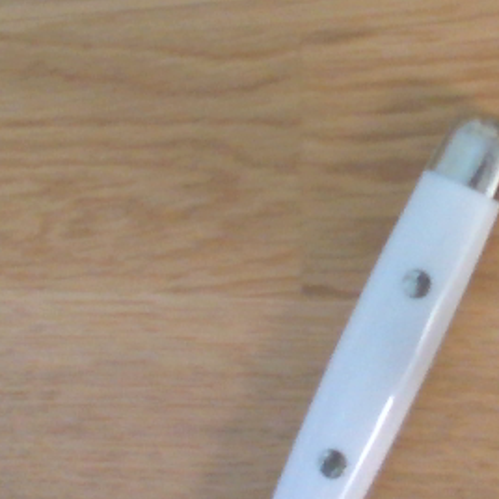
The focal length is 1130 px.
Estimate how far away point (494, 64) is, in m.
0.20
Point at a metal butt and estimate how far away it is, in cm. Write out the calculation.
Position in the image: (479, 155)
Edge pixels: (465, 183), (494, 120)
Size in the image = √((494 - 465)² + (183 - 120)²) = 69 px
Actual size ≈ 1.2 cm
Depth = focal length · actual size / size in the image = 1130 · 1.2 / 69 = 19.7 cm
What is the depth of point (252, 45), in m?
0.21
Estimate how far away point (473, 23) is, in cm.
20.6
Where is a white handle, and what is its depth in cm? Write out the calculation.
Position in the image: (382, 365)
Edge pixels: (332, 354), (416, 394)
Size in the image = √((416 - 332)² + (394 - 354)²) = 93 px
Actual size ≈ 1.5 cm
Depth = focal length · actual size / size in the image = 1130 · 1.5 / 93 = 18.2 cm
